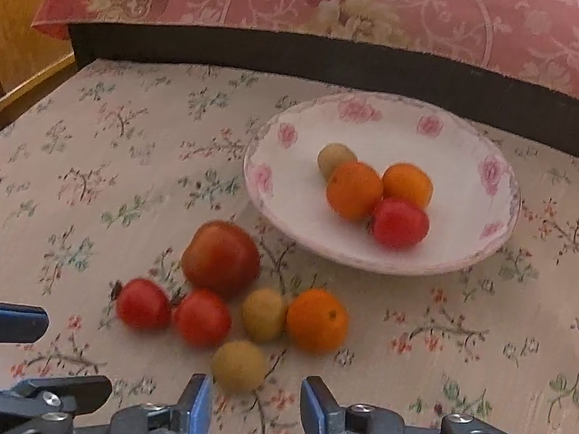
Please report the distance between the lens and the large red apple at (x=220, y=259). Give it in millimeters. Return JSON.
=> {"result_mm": 239}
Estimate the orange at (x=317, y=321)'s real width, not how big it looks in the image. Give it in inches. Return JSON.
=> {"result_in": 1.2}
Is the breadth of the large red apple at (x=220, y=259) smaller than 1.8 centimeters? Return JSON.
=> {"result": false}
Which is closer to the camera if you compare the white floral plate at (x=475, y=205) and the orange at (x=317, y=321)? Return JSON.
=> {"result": "orange"}
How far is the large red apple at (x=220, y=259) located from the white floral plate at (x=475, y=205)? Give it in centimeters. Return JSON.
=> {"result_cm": 17.7}
